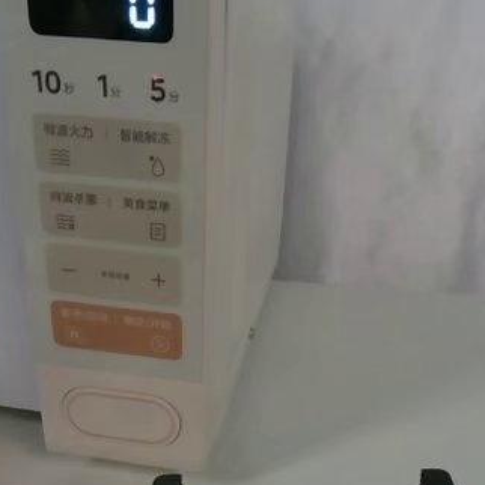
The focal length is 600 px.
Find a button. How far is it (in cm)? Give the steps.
Location: (101, 413)
Edges: (65, 408), (180, 424)
Apparent span = √((180 − 65)² + (424 − 408)²) = 116 px
True span ≈ 5.5 cm
Depth = focal length × true span / apparent span = 600 × 5.5 / 116 = 28.4 cm
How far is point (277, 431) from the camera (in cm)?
34.3
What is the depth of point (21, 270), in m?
0.253
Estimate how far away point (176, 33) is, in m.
0.206
